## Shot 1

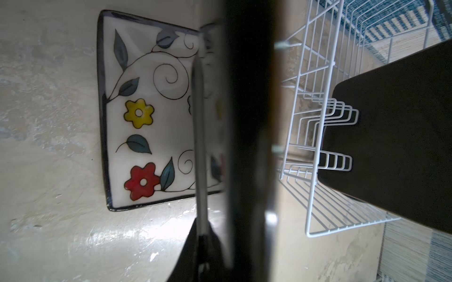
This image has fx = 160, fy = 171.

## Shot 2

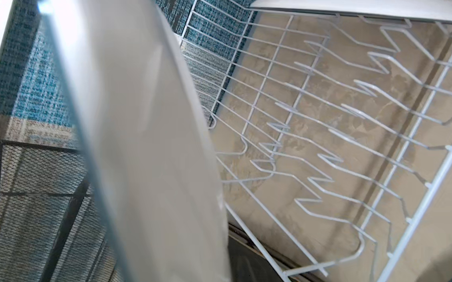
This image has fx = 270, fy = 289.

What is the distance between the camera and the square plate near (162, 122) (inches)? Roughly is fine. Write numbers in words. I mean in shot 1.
Eight inches.
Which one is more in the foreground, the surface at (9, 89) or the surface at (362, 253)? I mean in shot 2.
The surface at (362, 253).
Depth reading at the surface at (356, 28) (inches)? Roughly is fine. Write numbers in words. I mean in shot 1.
Seventeen inches.
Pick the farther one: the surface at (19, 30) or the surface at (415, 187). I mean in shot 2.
The surface at (19, 30).
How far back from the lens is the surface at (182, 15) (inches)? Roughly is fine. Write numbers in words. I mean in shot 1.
Nine inches.
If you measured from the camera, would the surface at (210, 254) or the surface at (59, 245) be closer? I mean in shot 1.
The surface at (210, 254).
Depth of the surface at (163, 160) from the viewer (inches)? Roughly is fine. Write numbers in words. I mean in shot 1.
Eight inches.
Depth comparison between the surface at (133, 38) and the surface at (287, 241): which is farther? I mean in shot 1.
The surface at (287, 241).
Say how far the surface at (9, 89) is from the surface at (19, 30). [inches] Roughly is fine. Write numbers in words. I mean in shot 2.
Three inches.
